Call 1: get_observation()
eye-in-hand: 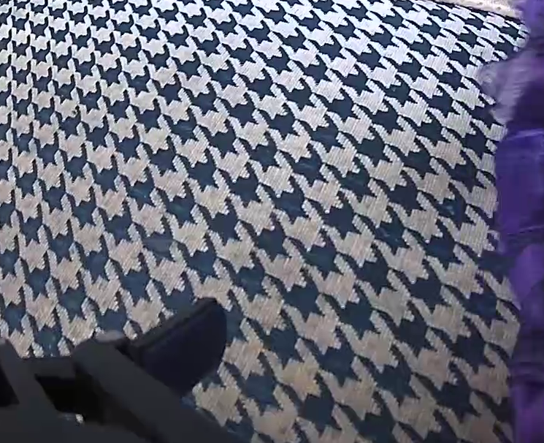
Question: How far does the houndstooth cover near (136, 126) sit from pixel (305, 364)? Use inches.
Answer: around 6.4 inches

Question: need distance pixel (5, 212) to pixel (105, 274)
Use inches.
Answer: around 3.1 inches

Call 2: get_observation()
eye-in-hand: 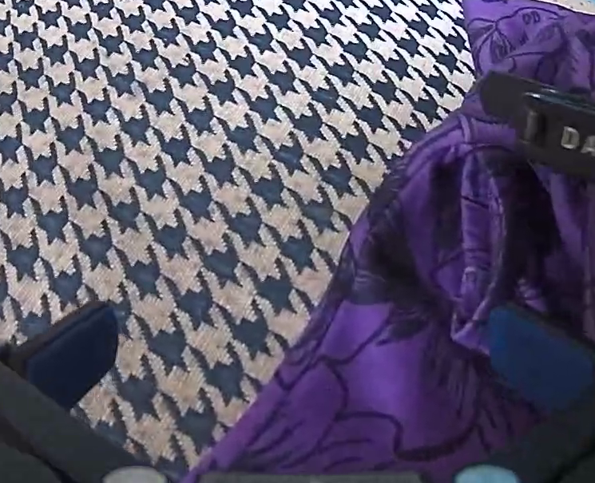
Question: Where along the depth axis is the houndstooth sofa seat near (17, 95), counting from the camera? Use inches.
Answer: around 10.9 inches

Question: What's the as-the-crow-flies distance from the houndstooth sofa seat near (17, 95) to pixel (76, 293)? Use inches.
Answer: around 4.8 inches

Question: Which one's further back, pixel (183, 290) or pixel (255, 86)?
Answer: pixel (255, 86)

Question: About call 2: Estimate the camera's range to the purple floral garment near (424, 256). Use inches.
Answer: around 9.8 inches

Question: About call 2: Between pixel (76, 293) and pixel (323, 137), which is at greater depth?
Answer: pixel (323, 137)

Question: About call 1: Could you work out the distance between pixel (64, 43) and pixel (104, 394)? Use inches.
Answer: around 12.9 inches

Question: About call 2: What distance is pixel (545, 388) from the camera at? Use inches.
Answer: around 4.3 inches

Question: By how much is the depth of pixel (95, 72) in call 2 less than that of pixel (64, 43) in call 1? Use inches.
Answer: 2.4 inches

